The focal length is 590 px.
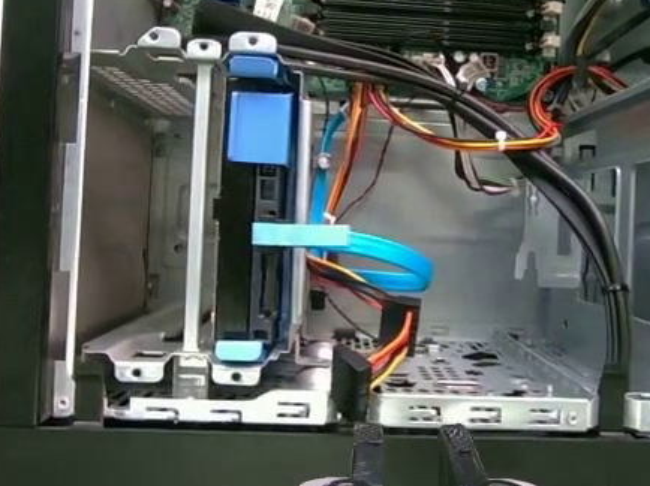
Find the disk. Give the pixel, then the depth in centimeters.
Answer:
(234, 262), 22.5 centimeters

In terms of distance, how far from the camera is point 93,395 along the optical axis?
0.700 feet

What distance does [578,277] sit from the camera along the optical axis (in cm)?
31.6

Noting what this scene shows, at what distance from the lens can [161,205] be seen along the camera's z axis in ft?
1.224

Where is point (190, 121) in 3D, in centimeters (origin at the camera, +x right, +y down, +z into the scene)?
(-8.3, -7.6, 37.3)

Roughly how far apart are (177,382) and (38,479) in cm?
5.3

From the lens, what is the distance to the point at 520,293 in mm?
376

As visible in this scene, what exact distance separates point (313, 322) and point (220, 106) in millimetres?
183

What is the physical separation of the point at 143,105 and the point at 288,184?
138 mm

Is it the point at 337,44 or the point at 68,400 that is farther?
the point at 337,44

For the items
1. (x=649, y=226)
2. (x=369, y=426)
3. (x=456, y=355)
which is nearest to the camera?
(x=369, y=426)

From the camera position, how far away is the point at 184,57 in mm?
225

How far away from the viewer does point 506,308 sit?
14.81 inches

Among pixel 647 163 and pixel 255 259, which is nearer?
pixel 255 259

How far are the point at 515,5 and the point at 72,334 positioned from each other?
0.302m

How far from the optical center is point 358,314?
37.8 cm

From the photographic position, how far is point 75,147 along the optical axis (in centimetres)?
21.1

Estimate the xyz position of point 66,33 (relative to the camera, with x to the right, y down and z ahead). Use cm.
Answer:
(-8.9, -7.2, 20.8)
